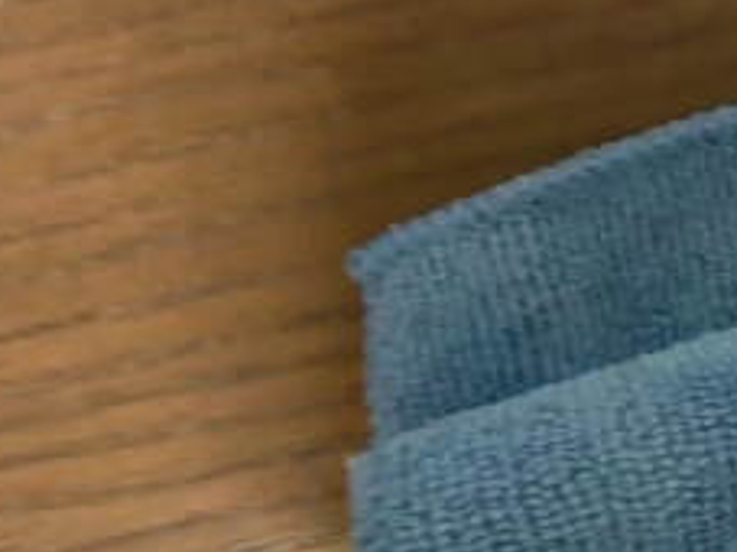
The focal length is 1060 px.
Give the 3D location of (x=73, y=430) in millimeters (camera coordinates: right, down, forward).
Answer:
(-37, 20, 149)

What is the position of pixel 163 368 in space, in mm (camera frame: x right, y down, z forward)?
(-25, 12, 147)

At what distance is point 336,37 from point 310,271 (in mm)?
31

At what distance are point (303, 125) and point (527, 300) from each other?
38 millimetres

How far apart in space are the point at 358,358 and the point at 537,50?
0.046m

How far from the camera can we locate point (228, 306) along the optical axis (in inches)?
5.71

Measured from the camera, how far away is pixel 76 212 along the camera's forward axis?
149 millimetres

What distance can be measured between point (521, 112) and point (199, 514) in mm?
67

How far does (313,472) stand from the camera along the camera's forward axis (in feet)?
0.467

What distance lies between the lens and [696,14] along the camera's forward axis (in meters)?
0.132

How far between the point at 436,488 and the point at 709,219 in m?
0.047

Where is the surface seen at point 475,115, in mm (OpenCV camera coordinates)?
(14, -21, 138)

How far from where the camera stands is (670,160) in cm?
12.7

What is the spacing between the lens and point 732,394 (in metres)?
0.119

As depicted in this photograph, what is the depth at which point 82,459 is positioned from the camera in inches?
5.87

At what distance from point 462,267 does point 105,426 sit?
5.2 centimetres

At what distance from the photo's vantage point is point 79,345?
0.490 feet

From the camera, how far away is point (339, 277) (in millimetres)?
142
